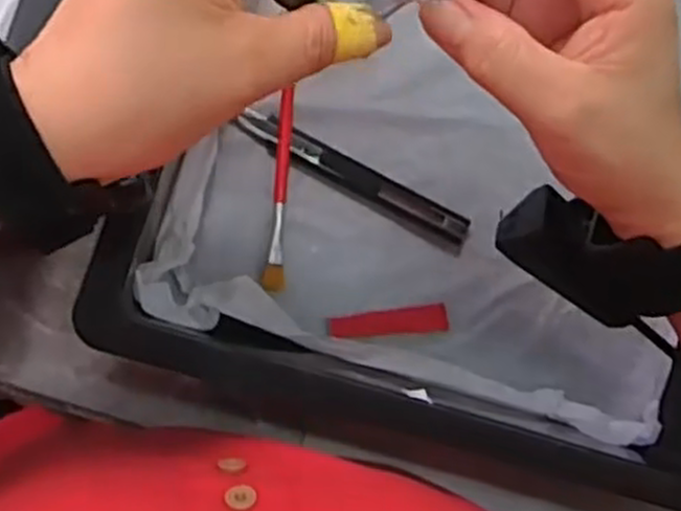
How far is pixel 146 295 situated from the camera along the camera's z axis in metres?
0.37

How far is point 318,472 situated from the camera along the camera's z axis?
1.091 ft

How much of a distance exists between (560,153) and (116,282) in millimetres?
184

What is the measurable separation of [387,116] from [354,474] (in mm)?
198

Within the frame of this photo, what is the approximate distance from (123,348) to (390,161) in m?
0.17

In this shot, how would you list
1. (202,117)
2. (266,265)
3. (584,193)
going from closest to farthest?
(202,117), (584,193), (266,265)

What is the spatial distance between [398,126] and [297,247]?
0.275 ft

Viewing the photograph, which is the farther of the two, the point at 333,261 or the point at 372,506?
the point at 333,261

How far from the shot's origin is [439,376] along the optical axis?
409 mm

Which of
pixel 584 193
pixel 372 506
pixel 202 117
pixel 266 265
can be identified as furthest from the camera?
pixel 266 265

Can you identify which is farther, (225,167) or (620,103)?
(225,167)

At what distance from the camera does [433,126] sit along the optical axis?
442mm

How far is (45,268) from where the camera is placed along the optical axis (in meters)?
0.42

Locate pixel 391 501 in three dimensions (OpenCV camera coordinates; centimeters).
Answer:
(2.0, 9.4, 31.7)

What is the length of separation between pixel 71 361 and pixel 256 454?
0.443 ft

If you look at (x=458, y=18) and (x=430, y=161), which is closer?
(x=458, y=18)

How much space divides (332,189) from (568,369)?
0.16 metres

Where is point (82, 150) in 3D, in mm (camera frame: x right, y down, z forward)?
(-71, -29, 230)

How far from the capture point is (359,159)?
44.0cm

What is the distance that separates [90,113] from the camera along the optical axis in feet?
0.75

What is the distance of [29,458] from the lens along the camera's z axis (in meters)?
0.37

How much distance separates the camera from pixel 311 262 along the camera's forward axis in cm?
43.7

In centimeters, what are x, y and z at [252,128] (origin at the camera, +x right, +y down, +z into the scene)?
(-4.5, -6.6, 43.3)
